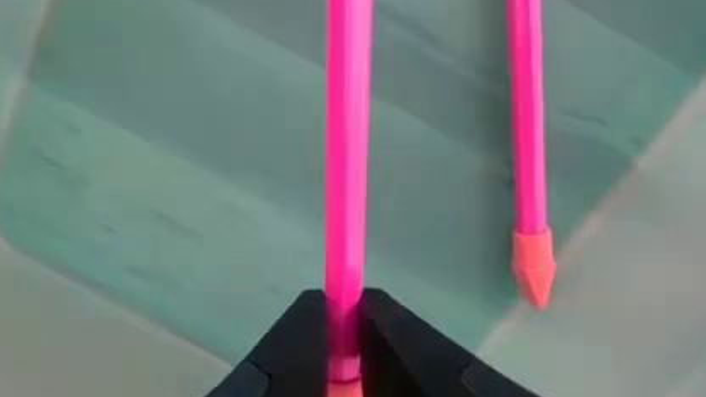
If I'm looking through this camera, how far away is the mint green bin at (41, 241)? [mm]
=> 186 mm.
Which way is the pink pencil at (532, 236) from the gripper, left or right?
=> Right.
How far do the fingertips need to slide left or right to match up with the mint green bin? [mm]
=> 98 mm to the left.
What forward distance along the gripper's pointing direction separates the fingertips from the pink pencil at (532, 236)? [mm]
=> 50 mm.
